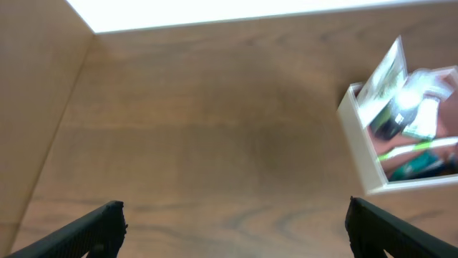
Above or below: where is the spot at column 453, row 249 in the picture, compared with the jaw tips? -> below
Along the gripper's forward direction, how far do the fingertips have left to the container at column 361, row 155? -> 29 cm
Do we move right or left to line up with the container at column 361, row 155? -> right
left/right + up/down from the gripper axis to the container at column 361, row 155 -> 24 cm to the right and 16 cm down
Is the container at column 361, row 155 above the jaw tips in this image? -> yes
